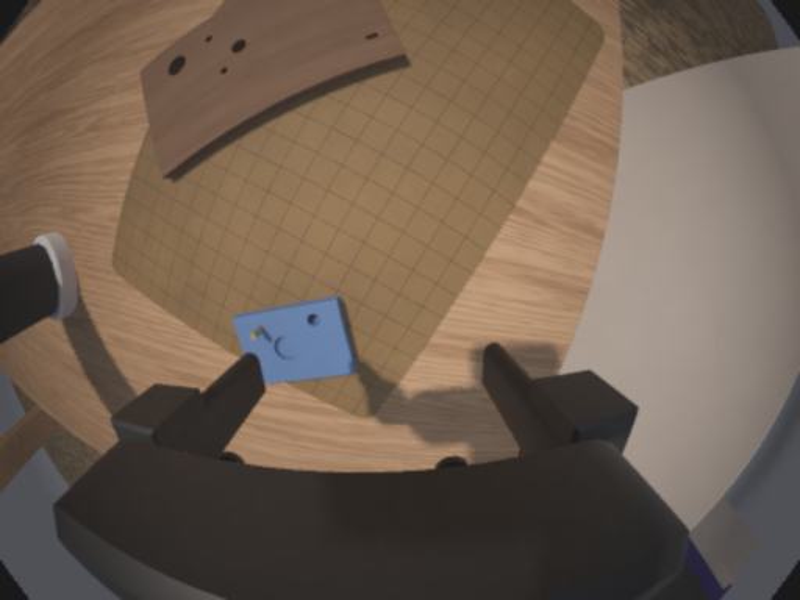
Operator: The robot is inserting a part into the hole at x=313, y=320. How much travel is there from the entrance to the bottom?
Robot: 0.007 m.
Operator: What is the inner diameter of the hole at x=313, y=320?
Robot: 0.008 m.
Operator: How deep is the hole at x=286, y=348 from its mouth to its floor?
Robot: 0.004 m.
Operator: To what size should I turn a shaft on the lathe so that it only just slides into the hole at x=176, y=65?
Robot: 0.016 m.
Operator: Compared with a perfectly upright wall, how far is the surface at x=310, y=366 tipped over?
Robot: 90 degrees.
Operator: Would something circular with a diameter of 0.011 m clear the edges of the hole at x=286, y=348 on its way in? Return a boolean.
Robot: True
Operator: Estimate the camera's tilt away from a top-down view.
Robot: 18 degrees.
